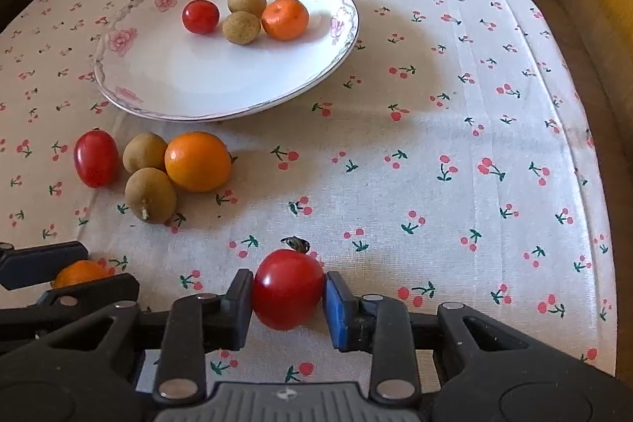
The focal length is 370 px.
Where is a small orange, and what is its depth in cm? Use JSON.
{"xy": [196, 158], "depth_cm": 18.4}
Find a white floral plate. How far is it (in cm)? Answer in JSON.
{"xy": [154, 68], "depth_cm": 24.9}
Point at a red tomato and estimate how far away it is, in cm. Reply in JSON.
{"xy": [96, 156], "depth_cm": 19.2}
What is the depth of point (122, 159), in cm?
20.1
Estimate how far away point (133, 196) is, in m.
0.183
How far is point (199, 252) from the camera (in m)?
0.189
